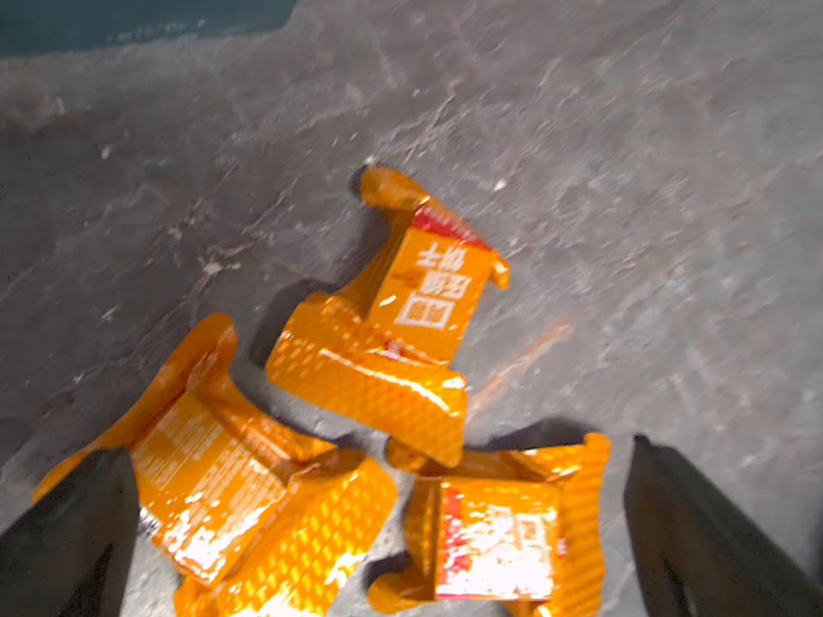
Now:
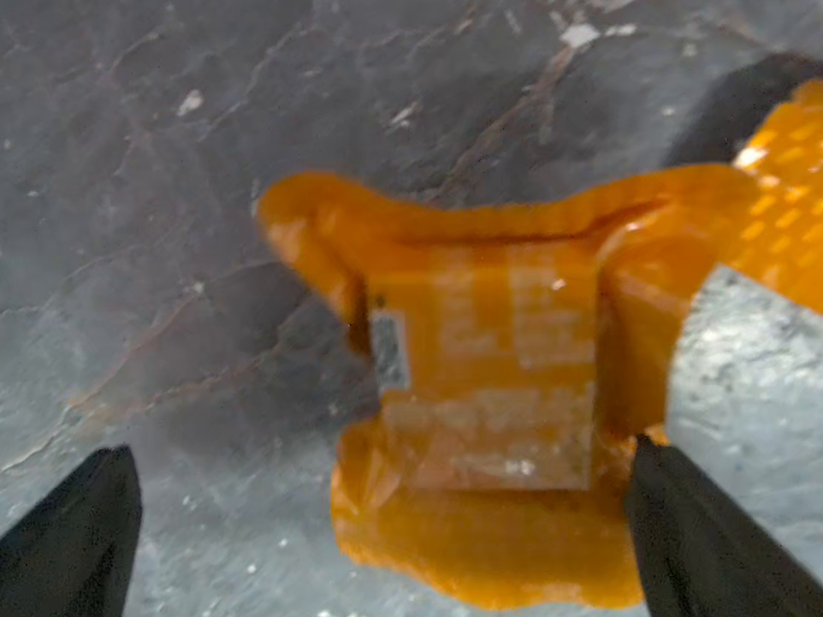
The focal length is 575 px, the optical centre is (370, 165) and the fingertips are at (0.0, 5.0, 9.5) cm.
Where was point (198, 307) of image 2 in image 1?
out of view
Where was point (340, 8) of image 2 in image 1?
[73, 251]
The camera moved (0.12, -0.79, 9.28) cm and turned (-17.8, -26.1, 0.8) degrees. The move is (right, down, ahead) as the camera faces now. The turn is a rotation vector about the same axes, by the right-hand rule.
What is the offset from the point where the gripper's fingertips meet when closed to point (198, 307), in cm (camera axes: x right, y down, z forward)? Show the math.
Match in image 1: out of view, so can't triangulate
Depth: about 11.6 cm
Right of the camera: about -3.5 cm
Down from the camera: about 2.7 cm
Offset = (right, down, depth) - fingertips = (-3.5, 2.7, 11.6) - (0.0, 5.0, 9.5) = (-3.5, -2.3, 2.1) cm
Between the fingers? no
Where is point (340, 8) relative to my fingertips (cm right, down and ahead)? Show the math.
Match in image 1: (73, 251)
Lens distortion: small, but non-square pixels can throw off triangulation
Depth: about 10.3 cm
Right of the camera: about -0.5 cm
Down from the camera: about -2.6 cm
Offset = (right, down, depth) - fingertips = (-0.5, -2.6, 10.3) - (0.0, 5.0, 9.5) = (-0.5, -7.6, 0.8) cm
Between the fingers? no
